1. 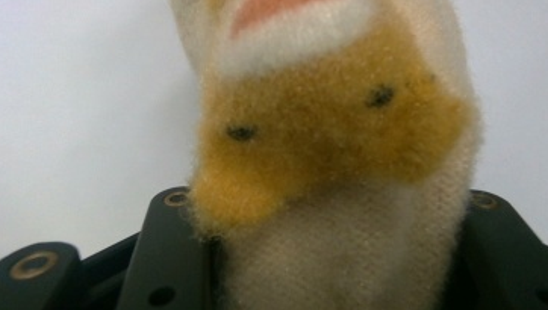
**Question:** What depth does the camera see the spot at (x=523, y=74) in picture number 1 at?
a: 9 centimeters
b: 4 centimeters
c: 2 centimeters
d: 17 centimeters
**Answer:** d

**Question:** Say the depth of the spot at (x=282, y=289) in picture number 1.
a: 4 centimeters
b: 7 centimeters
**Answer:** b

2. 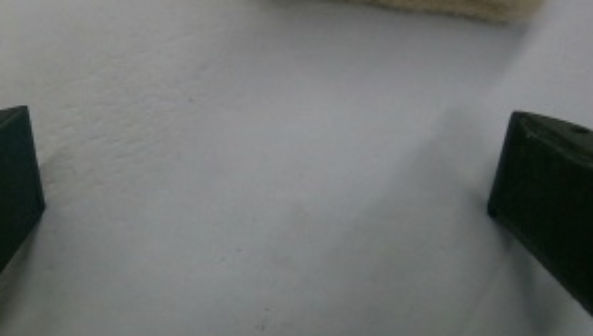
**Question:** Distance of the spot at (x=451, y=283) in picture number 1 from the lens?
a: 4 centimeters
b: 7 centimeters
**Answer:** b

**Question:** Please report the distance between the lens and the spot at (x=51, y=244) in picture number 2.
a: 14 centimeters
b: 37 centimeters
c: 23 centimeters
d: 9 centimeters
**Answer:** d

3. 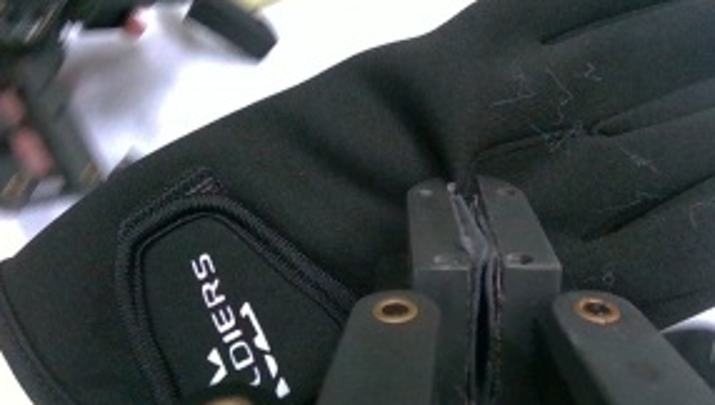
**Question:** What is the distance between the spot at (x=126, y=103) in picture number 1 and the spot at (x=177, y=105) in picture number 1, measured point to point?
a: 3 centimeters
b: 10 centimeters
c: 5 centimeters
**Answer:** a

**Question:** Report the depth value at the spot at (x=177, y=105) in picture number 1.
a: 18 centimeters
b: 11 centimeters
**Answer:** a

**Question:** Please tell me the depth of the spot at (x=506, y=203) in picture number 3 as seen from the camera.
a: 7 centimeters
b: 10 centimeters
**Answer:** b

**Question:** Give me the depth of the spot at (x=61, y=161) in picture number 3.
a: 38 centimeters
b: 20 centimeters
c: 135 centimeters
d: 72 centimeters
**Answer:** b

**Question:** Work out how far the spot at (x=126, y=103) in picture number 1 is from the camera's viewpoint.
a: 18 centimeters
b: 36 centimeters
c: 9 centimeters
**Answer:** a

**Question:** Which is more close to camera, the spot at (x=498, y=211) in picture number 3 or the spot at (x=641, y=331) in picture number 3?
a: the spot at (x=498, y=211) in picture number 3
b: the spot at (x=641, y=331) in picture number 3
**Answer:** b

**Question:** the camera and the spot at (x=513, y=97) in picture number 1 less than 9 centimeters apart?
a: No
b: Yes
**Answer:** a

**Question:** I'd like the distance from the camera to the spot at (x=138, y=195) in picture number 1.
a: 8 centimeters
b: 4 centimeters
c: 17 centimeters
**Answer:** c

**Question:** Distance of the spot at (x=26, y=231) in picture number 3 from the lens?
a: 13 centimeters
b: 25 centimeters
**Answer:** b

